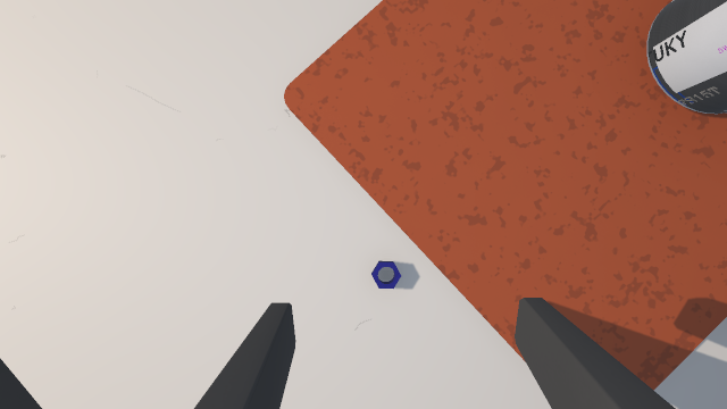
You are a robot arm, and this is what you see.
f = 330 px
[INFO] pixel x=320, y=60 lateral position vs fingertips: 3.6 cm left.
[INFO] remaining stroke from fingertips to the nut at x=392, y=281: 6.2 cm.
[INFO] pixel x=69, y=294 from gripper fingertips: 17.9 cm.
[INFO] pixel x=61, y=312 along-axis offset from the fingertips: 5.9 cm.
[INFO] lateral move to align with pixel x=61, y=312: 16.8 cm left.
